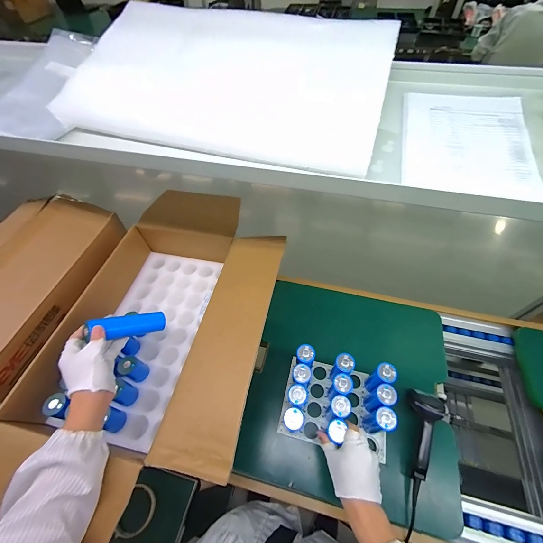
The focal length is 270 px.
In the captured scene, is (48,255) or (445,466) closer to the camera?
(445,466)

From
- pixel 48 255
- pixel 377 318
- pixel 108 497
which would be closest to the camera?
pixel 108 497

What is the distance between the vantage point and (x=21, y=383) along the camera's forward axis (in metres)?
0.517

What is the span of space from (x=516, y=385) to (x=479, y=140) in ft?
2.631

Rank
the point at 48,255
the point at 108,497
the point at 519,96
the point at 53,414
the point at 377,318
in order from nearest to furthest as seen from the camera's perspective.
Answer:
1. the point at 519,96
2. the point at 108,497
3. the point at 53,414
4. the point at 48,255
5. the point at 377,318

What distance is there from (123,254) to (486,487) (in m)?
1.404

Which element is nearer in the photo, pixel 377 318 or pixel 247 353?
pixel 247 353

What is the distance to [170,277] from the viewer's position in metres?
0.775

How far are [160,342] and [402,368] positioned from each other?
638 mm

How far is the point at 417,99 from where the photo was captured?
0.392m

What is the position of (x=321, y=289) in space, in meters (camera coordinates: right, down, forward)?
(0.162, 0.059, 0.857)

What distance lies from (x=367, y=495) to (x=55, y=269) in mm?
829

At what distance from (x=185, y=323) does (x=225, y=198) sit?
14.33 inches

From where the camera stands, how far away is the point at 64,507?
1.235ft

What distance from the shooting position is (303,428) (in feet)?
2.078

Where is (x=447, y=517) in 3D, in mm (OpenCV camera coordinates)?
(346, 481, 531)

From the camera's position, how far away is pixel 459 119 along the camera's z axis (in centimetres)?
36.2

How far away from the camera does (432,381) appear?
68.8 centimetres

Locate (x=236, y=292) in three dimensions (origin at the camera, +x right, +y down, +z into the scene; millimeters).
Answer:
(-73, 44, 569)

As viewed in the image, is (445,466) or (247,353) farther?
(445,466)

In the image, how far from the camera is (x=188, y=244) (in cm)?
86.9

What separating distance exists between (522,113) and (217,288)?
58.5 cm

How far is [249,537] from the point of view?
1.471 ft
